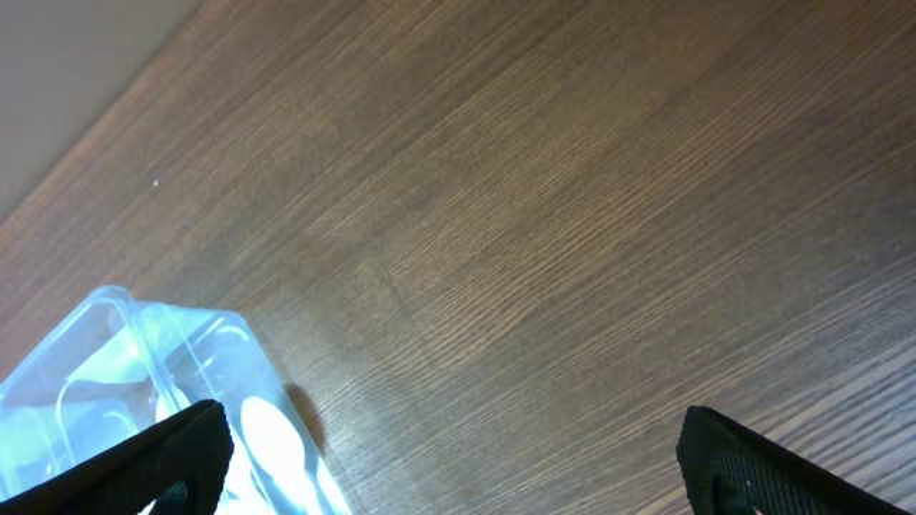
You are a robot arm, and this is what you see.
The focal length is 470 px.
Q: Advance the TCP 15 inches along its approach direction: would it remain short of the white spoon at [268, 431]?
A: nope
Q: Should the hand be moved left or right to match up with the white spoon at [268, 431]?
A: left
